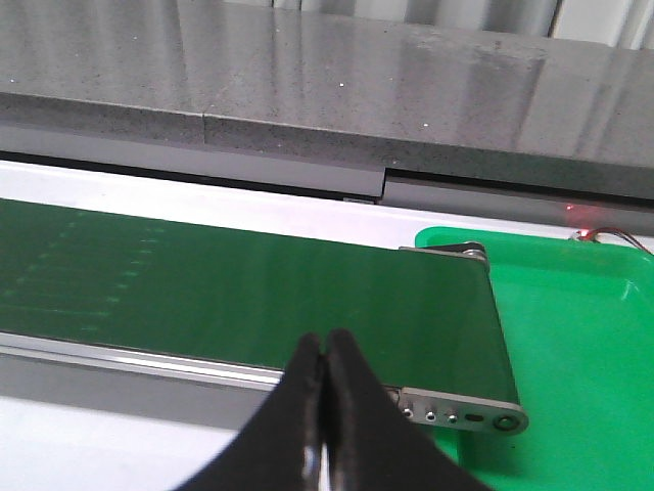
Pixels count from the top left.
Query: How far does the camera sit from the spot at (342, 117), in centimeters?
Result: As far as I can tell, the spot at (342, 117) is 62.7 centimeters from the camera.
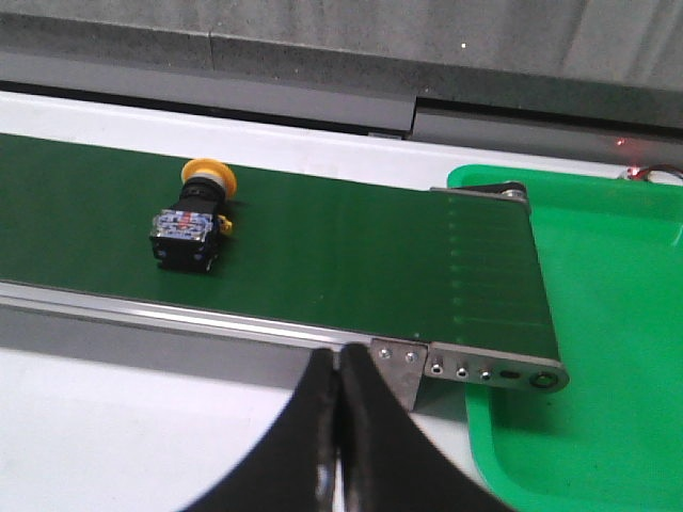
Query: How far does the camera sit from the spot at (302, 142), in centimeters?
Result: As far as I can tell, the spot at (302, 142) is 59.0 centimeters from the camera.
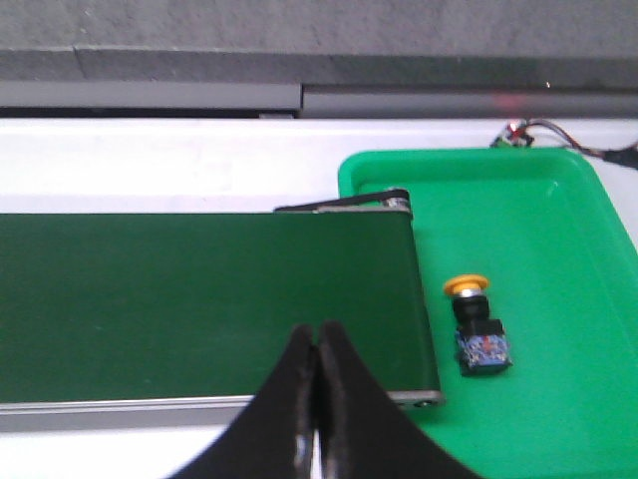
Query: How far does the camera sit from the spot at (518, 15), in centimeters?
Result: As far as I can tell, the spot at (518, 15) is 55.7 centimeters from the camera.
